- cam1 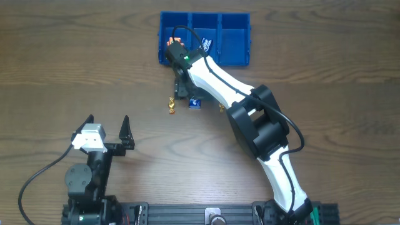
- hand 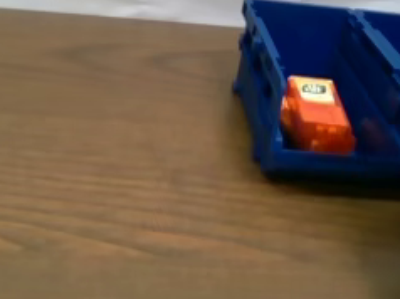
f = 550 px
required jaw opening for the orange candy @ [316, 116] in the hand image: 1.8 in
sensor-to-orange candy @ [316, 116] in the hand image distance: 15.4 in
